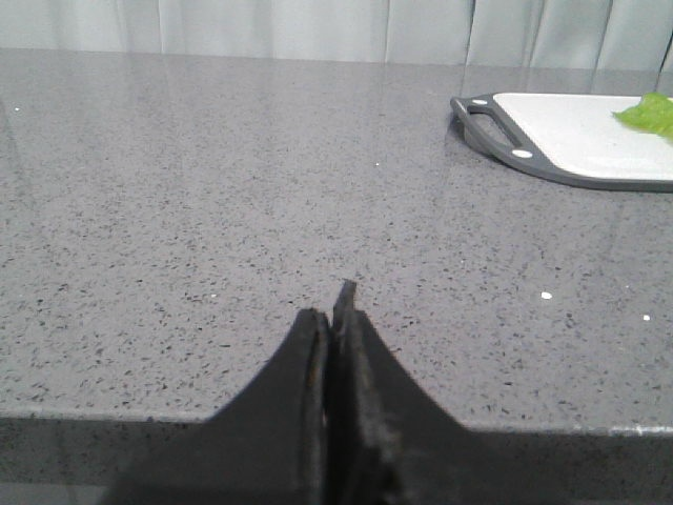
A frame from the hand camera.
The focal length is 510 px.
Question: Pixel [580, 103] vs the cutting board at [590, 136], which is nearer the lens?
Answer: The cutting board at [590, 136] is nearer the lens.

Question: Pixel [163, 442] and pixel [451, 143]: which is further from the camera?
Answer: It would be pixel [451, 143].

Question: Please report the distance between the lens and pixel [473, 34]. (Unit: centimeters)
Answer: Maybe 71.4 cm.

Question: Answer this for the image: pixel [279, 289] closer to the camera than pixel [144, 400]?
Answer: nope

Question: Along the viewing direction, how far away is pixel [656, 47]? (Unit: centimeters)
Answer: I'd estimate 72.6 cm.

